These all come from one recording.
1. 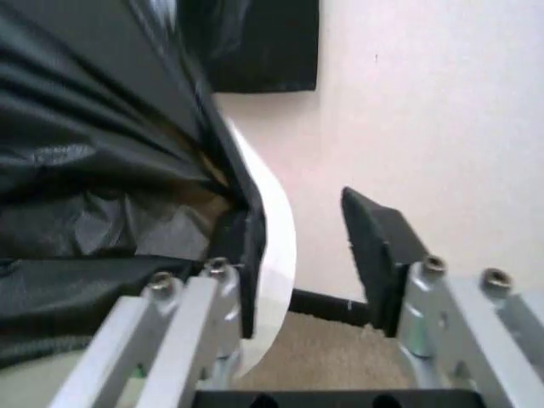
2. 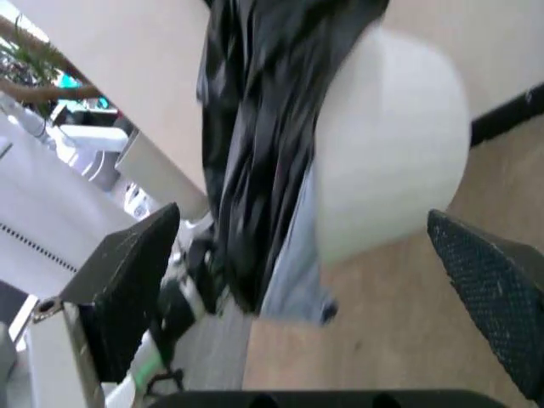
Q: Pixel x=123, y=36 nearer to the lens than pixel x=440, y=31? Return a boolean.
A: False
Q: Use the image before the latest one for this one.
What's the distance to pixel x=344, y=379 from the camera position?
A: ~548 mm
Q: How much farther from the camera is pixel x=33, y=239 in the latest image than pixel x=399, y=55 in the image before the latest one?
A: 818 mm
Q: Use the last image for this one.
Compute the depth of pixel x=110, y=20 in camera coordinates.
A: ~587 mm
